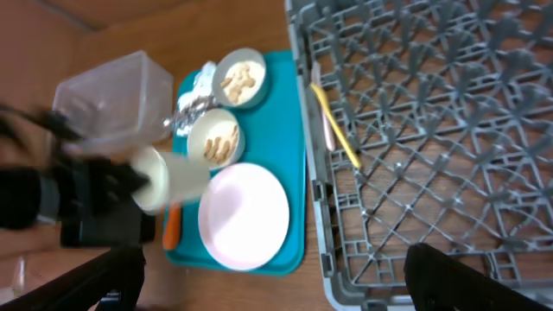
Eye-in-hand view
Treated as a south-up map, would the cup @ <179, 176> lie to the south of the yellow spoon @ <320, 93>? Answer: no
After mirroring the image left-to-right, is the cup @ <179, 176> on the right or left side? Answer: right
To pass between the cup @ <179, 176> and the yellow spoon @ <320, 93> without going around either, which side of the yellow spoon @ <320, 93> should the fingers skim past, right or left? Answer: left
